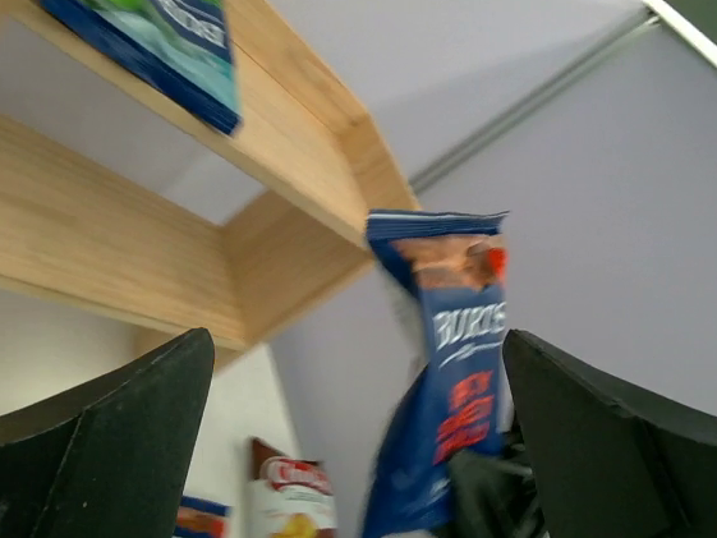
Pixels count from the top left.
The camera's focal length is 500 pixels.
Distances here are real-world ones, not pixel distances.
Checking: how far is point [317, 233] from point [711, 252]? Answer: As the crow flies, point [317, 233] to point [711, 252] is 589 mm.
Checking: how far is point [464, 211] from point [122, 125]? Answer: As the crow flies, point [464, 211] to point [122, 125] is 606 mm.
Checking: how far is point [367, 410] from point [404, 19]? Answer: As the crow flies, point [367, 410] to point [404, 19] is 675 mm.
